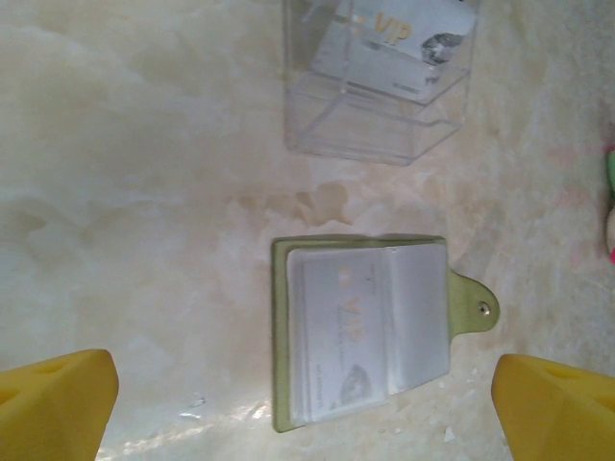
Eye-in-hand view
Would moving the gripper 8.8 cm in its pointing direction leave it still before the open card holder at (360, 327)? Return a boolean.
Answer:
true
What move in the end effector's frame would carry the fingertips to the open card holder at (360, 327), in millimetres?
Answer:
34 mm right, 79 mm down, 111 mm forward
